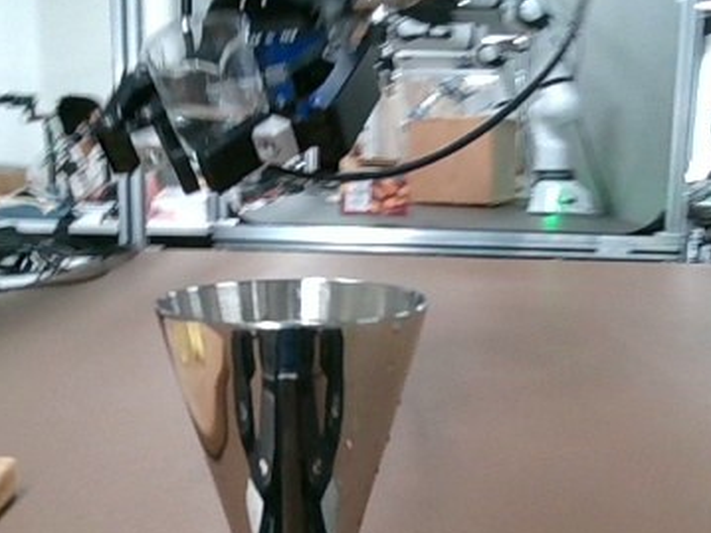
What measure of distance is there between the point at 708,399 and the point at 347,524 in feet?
1.673

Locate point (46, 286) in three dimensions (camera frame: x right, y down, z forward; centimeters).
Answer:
(-41.0, 2.7, 101.2)

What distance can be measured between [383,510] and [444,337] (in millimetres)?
389

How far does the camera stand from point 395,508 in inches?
14.62

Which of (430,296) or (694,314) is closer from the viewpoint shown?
(694,314)

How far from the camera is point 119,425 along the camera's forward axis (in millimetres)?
482

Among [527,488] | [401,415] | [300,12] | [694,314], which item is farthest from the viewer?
[694,314]

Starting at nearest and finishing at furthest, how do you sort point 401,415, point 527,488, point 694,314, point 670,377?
point 527,488, point 401,415, point 670,377, point 694,314

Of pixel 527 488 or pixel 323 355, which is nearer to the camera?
pixel 323 355

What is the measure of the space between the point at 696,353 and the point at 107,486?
53.8 cm

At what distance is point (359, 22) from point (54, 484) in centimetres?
28.2

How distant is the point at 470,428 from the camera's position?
1.592 feet

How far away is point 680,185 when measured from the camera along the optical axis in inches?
77.05

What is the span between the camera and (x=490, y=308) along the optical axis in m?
0.911

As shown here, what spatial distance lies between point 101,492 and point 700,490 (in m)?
0.309

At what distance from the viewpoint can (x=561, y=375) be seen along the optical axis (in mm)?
613

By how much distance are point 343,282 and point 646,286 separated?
3.366ft

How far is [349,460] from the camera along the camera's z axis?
0.117 meters

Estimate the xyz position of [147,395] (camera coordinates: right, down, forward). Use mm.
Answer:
(-150, 93, 547)

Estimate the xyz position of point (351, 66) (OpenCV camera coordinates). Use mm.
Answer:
(-2, -99, 385)

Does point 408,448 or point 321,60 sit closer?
point 321,60

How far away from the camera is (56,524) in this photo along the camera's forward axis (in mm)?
345

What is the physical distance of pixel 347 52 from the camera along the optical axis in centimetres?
38.5
